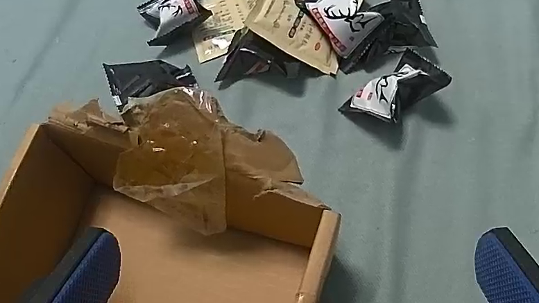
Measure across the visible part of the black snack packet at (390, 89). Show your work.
Actual size ≈ 2.8 cm
Endpoints: (380, 76), (407, 109)
Size in pixels = √((407 − 380)² + (109 − 76)²) = 43 px
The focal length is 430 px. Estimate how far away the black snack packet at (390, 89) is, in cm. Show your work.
Depth = focal length × actual size ÷ size in pixels = 430 × 2.8 ÷ 43 = 28.0 cm
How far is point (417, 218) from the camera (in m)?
0.248
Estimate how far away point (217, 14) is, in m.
0.363
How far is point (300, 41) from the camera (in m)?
0.315
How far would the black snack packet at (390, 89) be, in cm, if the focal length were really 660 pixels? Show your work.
Depth = focal length × actual size ÷ size in pixels = 660 × 2.8 ÷ 43 = 43.0 cm
